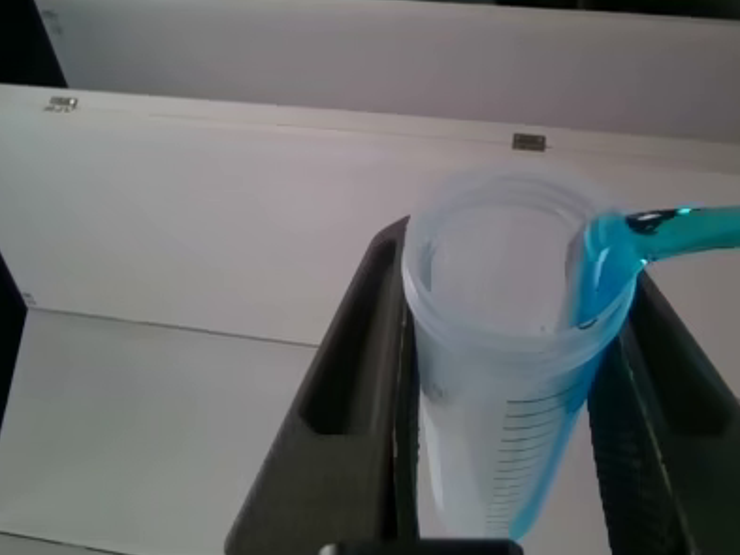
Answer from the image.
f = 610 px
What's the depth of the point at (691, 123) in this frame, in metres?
Its depth is about 0.916 m.
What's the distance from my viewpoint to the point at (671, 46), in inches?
Depth: 34.6 in.
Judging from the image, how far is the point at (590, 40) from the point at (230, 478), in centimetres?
I'd say 94.6 cm.
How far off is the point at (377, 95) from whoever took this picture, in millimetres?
Close to 1043 mm.
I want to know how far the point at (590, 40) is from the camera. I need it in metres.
0.905 m from the camera.
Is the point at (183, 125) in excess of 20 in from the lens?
yes
